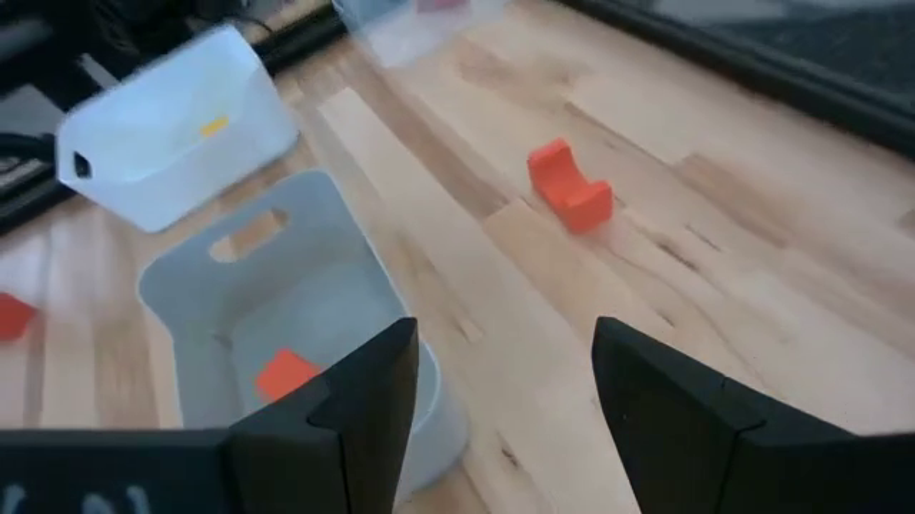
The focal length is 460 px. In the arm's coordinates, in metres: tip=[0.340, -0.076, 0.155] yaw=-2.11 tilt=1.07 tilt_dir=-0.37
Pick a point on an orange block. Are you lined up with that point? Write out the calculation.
Orange block: at (579, 199)
Going straight down, the gripper lands at: (580, 491)
Gap right in the image ~ 0.028 m
Gap up in the image ~ 0.161 m
Image right, in the arm's axes = (cos(yaw), sin(yaw)) = (cos(-2.11), sin(-2.11)) = (-0.513, -0.858)
Image up, in the arm's axes = (-sin(yaw), cos(yaw)) = (0.858, -0.513)
Move = gap right * image right + gap up * image up = 0.028 * (-0.513, -0.858) + 0.161 * (0.858, -0.513) = (0.124, -0.107) m
Goal = tip + move = (0.340, -0.076) + (0.124, -0.107) = (0.464, -0.183) m
Length of the move = sqrt(0.124**2 + (-0.107)**2) = 0.164 m
Lined up (within 0.02 m)? 0.164 >= 0.02, so no
